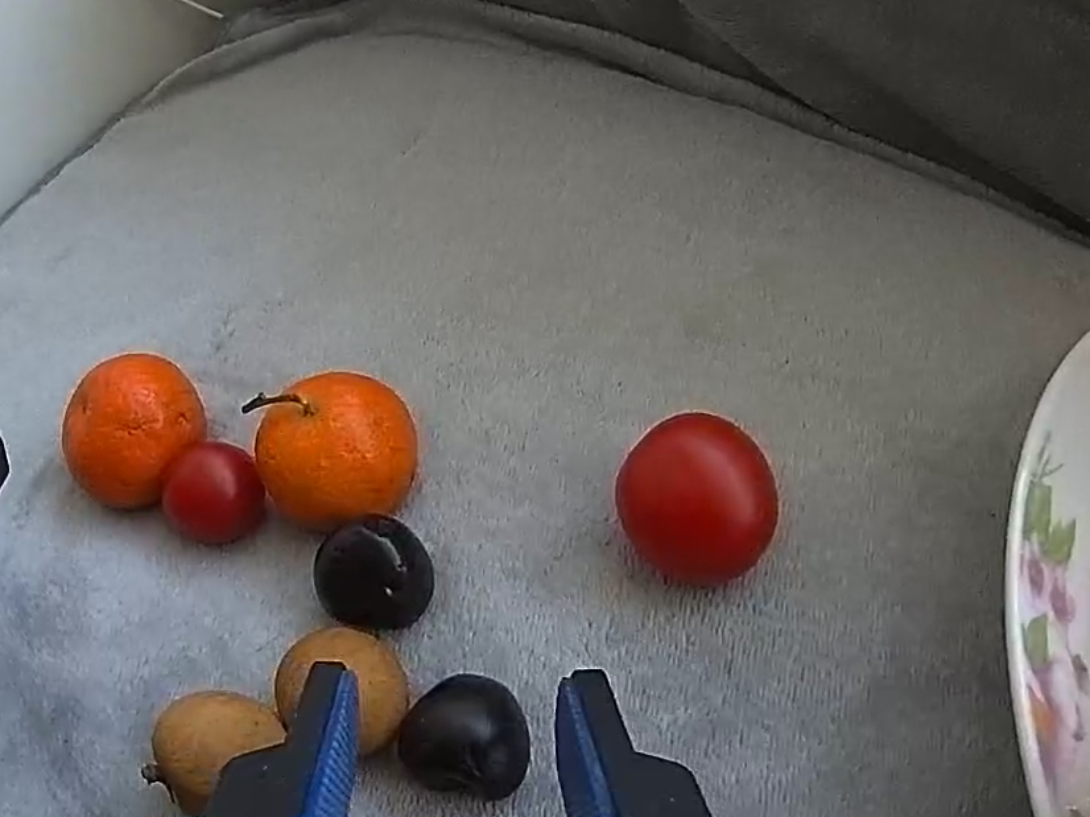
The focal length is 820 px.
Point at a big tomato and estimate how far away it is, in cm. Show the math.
Position in the image: (697, 502)
Edge pixels: (637, 440), (758, 562)
Size in pixels = √((758 - 637)² + (562 - 440)²) = 172 px
Physical size ≈ 3.3 cm
Depth = focal length × physical size / size in pixels = 820 × 3.3 / 172 = 15.7 cm
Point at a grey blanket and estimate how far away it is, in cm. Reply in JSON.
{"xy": [576, 207], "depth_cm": 22.9}
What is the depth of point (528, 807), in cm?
14.1
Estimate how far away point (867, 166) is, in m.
0.213
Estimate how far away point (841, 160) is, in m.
0.217
